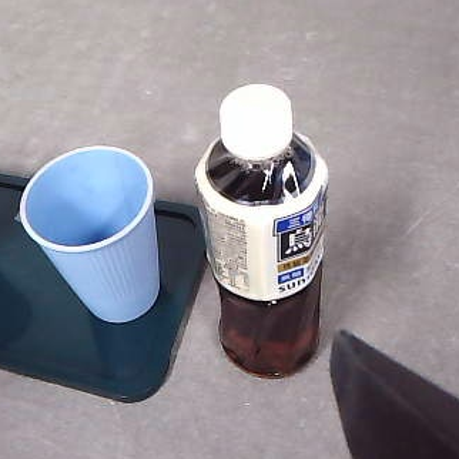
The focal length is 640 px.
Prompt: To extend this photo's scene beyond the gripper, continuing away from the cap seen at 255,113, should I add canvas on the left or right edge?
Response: left

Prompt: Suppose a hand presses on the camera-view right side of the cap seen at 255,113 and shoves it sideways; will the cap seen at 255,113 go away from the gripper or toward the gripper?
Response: toward the gripper

